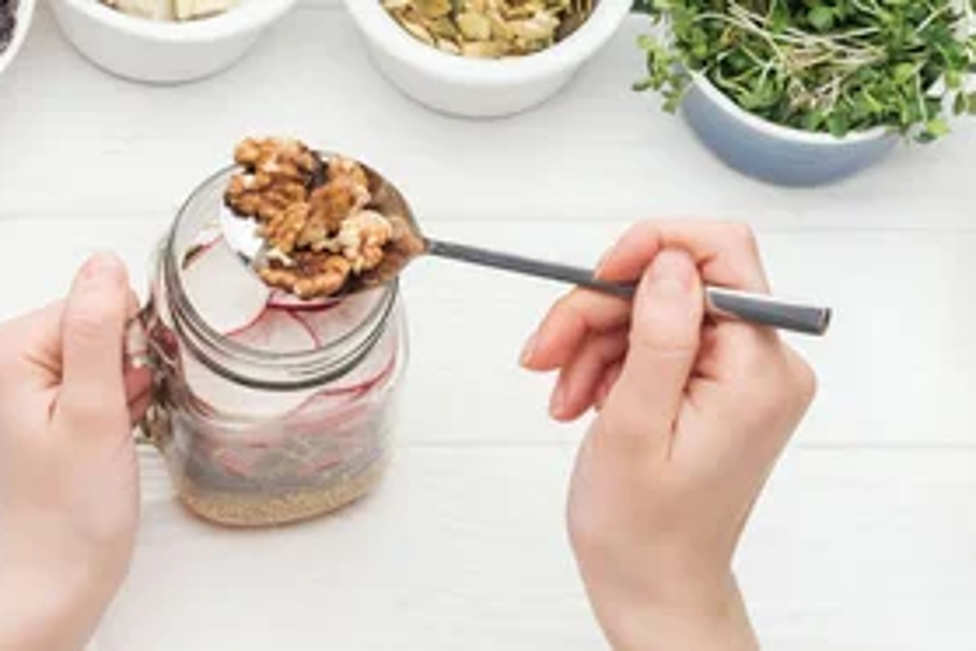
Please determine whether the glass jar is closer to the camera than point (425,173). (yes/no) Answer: yes
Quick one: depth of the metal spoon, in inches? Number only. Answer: 41.2
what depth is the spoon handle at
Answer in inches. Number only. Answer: 41.4
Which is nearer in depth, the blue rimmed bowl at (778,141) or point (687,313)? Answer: point (687,313)
